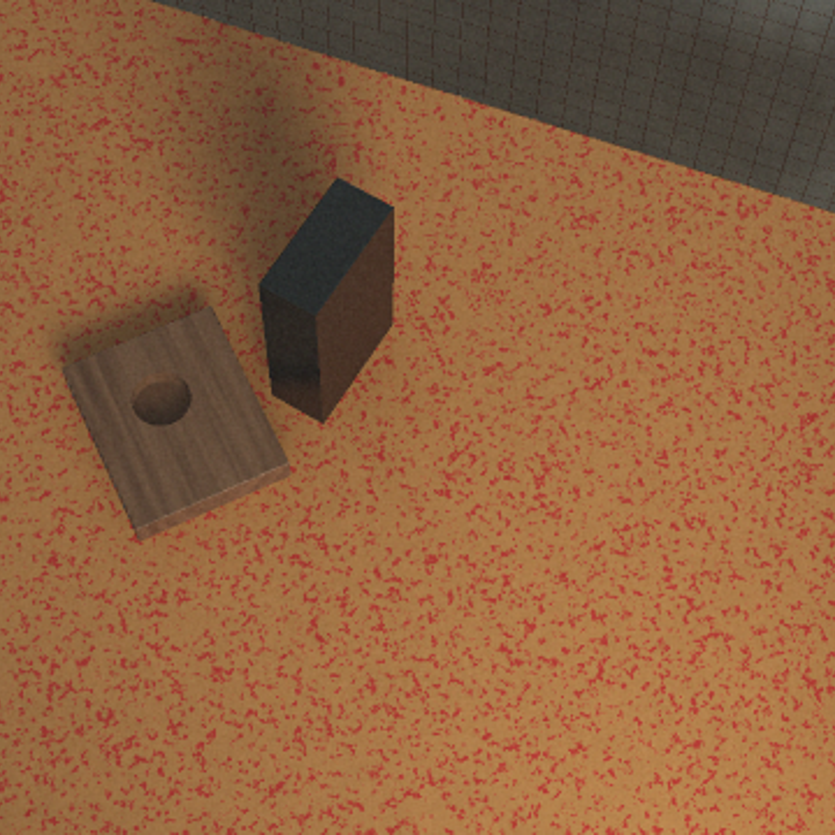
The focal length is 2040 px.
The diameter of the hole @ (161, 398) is 29 mm.
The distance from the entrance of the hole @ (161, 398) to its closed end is 10 mm.
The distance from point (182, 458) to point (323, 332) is 106 mm.
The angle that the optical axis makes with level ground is 65°.
